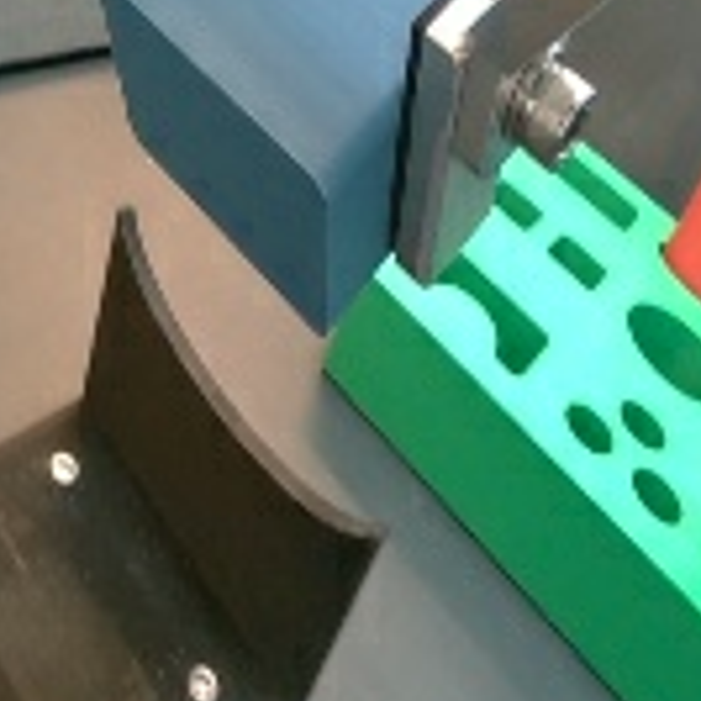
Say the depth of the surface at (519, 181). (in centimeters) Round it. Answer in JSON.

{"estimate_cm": 46}

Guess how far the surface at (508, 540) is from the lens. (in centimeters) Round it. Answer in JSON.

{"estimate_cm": 35}

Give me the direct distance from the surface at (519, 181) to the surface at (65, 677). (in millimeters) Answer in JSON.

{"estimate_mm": 309}

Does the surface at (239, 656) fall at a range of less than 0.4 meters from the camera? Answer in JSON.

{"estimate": true}

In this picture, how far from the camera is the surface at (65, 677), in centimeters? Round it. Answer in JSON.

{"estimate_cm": 25}

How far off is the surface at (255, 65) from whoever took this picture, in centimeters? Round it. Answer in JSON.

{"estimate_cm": 12}

